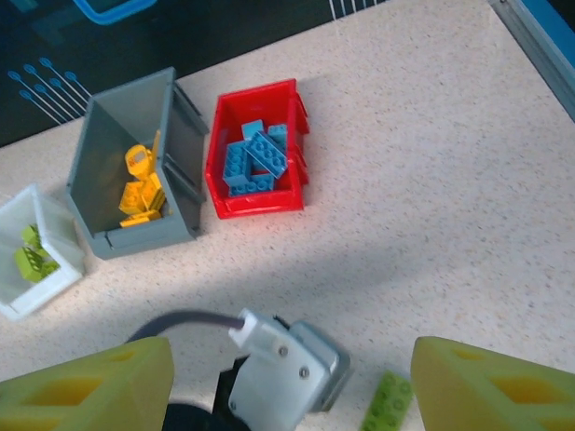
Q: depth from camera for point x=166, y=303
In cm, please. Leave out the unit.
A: 49.2
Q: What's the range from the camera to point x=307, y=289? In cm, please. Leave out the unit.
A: 43.9
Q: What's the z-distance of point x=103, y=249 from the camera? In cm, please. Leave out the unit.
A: 50.6
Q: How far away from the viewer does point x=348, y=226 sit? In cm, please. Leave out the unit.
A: 46.1
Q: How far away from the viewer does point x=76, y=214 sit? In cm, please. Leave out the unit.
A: 48.9
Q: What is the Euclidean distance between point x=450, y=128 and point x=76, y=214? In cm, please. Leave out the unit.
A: 51.2
